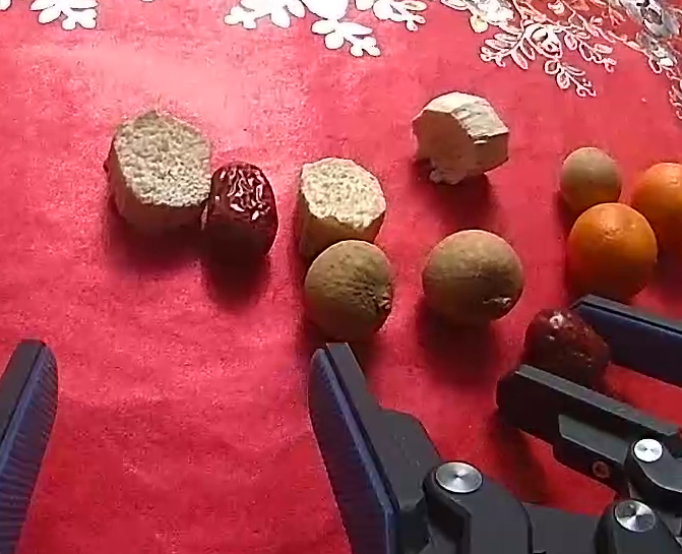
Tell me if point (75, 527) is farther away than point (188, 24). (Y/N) N.
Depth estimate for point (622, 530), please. 79 millimeters.
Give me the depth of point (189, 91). 196 millimeters.
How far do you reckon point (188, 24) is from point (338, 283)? 122 millimeters.
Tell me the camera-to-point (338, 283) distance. 155 millimeters.
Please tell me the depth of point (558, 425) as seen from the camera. 150 millimeters.
